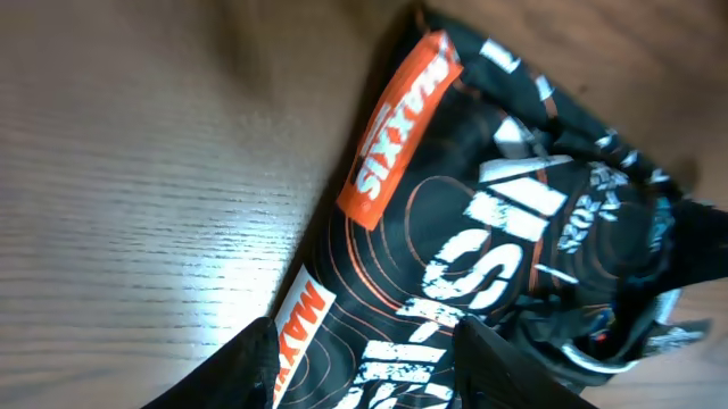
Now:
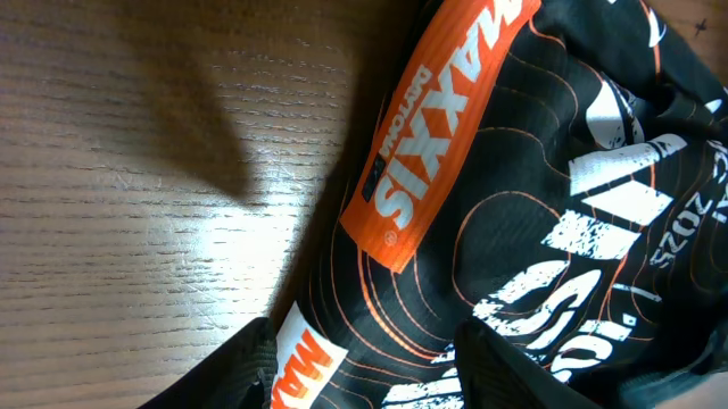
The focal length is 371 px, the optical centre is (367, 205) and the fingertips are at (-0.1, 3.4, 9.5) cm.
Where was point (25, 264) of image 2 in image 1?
[131, 226]
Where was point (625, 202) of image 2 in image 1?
[526, 194]
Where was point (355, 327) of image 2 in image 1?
[342, 276]
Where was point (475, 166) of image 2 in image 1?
[418, 160]
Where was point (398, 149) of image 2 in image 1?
[371, 150]
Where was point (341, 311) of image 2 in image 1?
[333, 264]
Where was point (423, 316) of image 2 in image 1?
[390, 270]
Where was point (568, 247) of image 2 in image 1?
[484, 219]
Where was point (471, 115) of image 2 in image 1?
[416, 131]
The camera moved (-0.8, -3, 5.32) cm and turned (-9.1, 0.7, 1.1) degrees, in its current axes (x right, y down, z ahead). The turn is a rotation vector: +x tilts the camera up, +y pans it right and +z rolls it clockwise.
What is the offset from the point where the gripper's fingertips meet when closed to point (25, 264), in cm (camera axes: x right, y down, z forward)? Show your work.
In image 1: (131, 226)
Lens distortion: small
Without the rotation = (131, 226) rotated by (9.1, -0.7, -1.1) degrees = (124, 171)
Parallax in x = 124 - 25 = 99 px
Pixels from centre = 124 - 367 = -243 px
Depth = (focal length * move right - pixels from centre * move ahead) / parallax = (371 * (-0.8) - (-243) * 5.32) / 99 = (-296.8 - (-1292.76)) / 99 = 995.96 / 99 = 10.1 cm
Right of the camera ≈ -9.5 cm
Down from the camera ≈ 1.6 cm
Offset = (right, down, depth) - fingertips = (-9.5, 1.6, 10.1) - (-0.1, 3.4, 9.5) = (-9.4, -1.8, 0.6) cm
Between the fingers? no
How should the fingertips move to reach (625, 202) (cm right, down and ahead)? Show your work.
In image 1: (526, 194)
Lens distortion: small
Without the rotation = (526, 194) rotated by (9.1, -0.7, -1.1) degrees = (523, 131)
Parallax in x = 523 - 625 = -102 px
Pixels from centre = 523 - 367 = 156 px
Depth = (focal length * move right - pixels from centre * move ahead) / parallax = (371 * (-0.8) - 156 * 5.32) / (-102) = (-296.8 - 829.92) / (-102) = -1126.72 / (-102) = 11.0 cm
Right of the camera = (x - centre x) * depth / focal length = (625 - 367) * 11.0 / 371 = 7.6 cm
Down from the camera = (y - centre y) * depth / focal length = (202 - 205) * 11.0 / 371 = -0.1 cm
Offset = (right, down, depth) - fingertips = (7.6, -0.1, 11.0) - (-0.1, 3.4, 9.5) = (7.7, -3.5, 1.5) cm
Between the fingers? no
